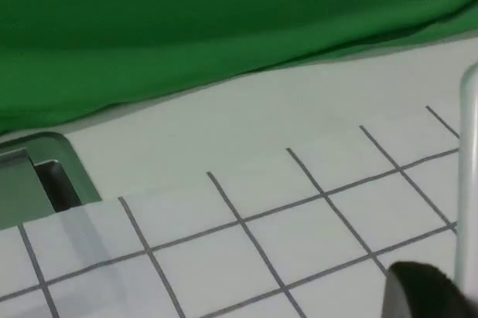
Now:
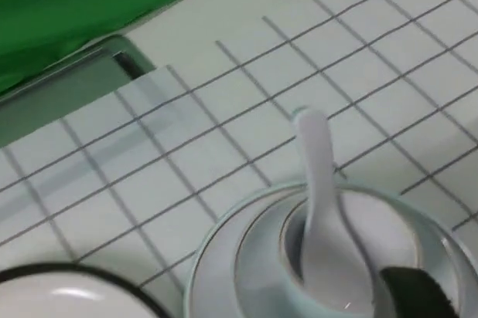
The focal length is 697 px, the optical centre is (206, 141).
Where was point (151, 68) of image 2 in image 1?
[94, 197]
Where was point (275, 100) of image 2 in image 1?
[293, 294]
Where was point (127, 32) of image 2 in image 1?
[70, 132]
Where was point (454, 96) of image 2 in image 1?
out of view
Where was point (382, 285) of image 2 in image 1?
on the gripper
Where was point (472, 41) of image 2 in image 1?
out of view
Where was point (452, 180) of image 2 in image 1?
out of view
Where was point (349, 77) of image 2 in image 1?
hidden
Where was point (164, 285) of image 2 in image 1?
out of view
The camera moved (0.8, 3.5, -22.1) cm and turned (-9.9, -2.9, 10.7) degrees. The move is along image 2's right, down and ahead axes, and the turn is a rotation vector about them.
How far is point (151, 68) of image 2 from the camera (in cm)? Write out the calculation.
Match in image 1: (94, 197)
Lens distortion: small
Without the rotation = (94, 197) rotated by (9.9, 2.9, -10.7) degrees = (131, 93)
Parallax in y = 93 - 68 = 25 px
Pixels from centre = 93 - 141 = -48 px
Depth = (focal length * move down - pixels from centre * move ahead) / parallax = (697 * 3.5 - (-48) * (-22.1)) / 25 = (2439.5 - 1060.8) / 25 = 1378.7 / 25 = 55.1 cm
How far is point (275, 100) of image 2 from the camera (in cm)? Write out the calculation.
Match in image 1: (293, 294)
Lens distortion: small
Without the rotation = (293, 294) rotated by (9.9, 2.9, -10.7) degrees = (342, 151)
Parallax in x = 342 - 275 = 67 px
Pixels from centre = 342 - 206 = 136 px
Depth = (focal length * move right - pixels from centre * move ahead) / parallax = (697 * 0.8 - 136 * (-22.1)) / 67 = (557.6 - (-3005.6)) / 67 = 3563.2 / 67 = 53.2 cm
